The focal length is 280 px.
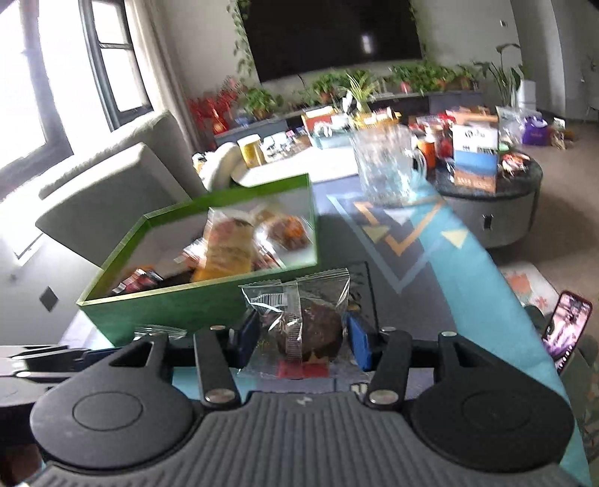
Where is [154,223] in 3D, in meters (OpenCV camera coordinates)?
(-0.234, -0.041, 0.397)

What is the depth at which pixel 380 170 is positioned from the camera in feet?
1.12

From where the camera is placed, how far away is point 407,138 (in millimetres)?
316

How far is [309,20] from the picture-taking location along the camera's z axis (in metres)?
1.83

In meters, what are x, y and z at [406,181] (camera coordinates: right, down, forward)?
(0.139, -0.091, 0.348)

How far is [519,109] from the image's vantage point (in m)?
1.87

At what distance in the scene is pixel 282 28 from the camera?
1879 mm

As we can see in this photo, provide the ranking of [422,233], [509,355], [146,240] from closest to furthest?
[509,355] < [422,233] < [146,240]

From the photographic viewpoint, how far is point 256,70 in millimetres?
2124

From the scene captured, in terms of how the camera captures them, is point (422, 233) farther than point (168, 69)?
No

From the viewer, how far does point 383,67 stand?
210.3 cm

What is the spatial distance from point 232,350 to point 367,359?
1.84 inches

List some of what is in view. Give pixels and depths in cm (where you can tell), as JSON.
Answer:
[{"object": "clear-wrapped brown cake", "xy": [311, 322]}, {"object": "phone", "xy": [567, 326]}, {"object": "glass mug", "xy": [386, 165]}, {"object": "round side table", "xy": [513, 185], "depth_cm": 67.4}, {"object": "patterned table mat", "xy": [449, 262], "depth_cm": 25.4}]

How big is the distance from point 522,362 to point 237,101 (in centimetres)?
261.7

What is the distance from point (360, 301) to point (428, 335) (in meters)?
0.07

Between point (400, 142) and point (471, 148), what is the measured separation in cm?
50.2

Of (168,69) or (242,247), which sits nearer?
(242,247)

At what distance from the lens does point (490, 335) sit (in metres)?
0.17
